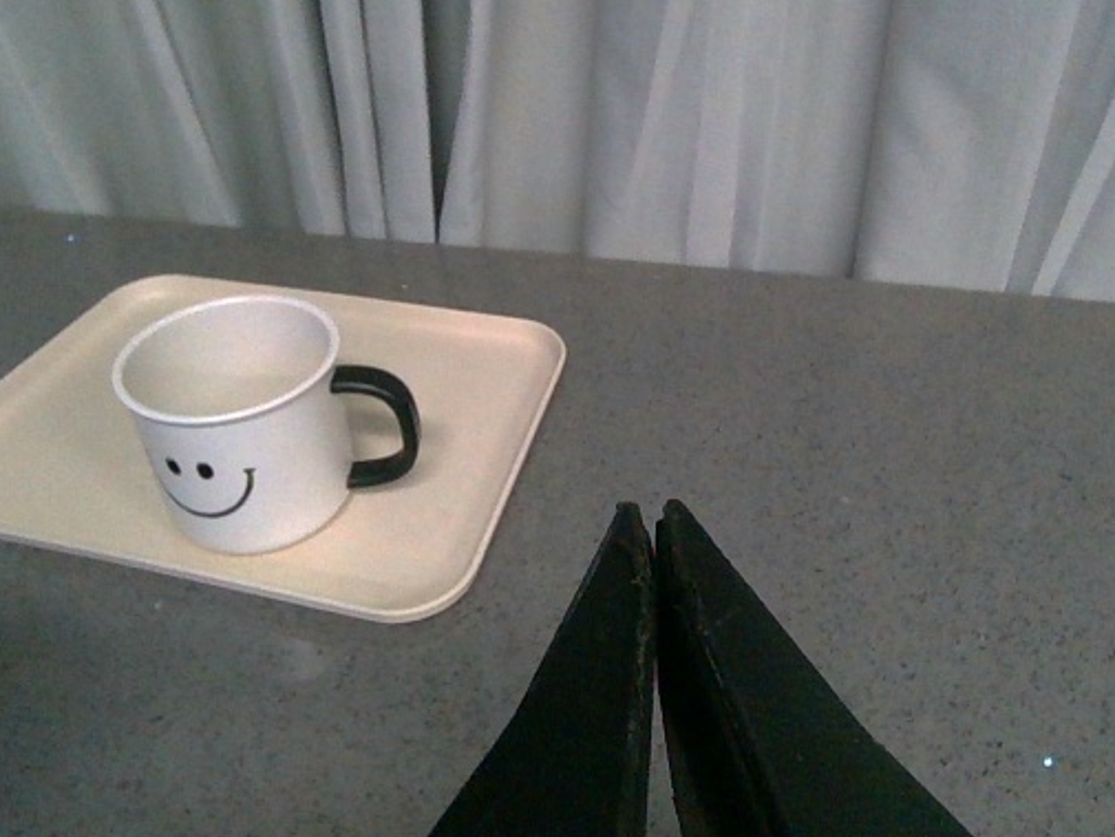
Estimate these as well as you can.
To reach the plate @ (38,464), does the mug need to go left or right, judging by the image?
Left.
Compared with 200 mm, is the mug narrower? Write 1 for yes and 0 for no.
1
